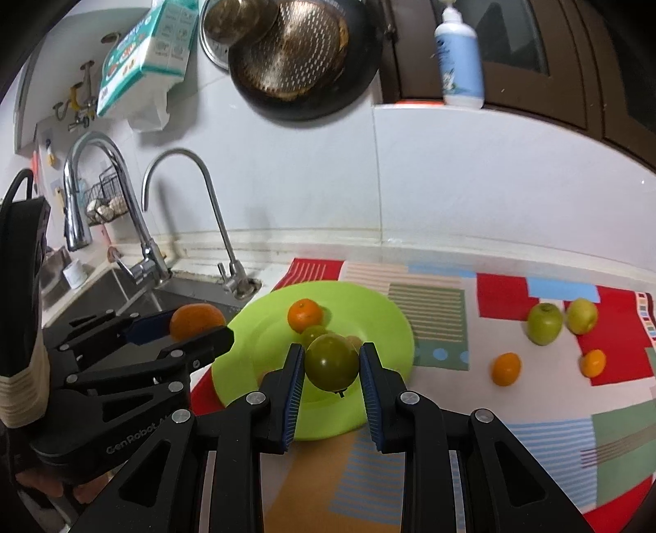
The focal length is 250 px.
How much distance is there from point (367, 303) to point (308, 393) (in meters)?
0.133

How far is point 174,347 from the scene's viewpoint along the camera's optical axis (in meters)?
0.115

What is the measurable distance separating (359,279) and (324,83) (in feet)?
0.905

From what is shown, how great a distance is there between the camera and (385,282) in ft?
1.170

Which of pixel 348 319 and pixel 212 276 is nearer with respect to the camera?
pixel 348 319

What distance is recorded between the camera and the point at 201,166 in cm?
28.8

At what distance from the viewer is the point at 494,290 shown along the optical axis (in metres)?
0.301

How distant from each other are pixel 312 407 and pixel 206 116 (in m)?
0.478

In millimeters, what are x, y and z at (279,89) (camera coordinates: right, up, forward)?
(-68, 252, 254)

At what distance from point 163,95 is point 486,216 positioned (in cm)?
56.8

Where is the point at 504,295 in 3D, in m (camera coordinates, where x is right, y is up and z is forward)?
(0.239, -0.019, 0.290)

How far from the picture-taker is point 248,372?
249mm

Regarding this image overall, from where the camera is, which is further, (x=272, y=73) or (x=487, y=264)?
(x=487, y=264)

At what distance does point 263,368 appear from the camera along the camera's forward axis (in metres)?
0.257

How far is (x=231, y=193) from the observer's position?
0.425 metres

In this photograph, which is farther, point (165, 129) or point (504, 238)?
point (165, 129)

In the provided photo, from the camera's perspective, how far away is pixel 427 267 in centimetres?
35.9

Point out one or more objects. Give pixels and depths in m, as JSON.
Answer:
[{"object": "patterned mat", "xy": [492, 295], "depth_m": 0.297}, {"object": "green tomato", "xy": [331, 361], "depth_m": 0.111}]
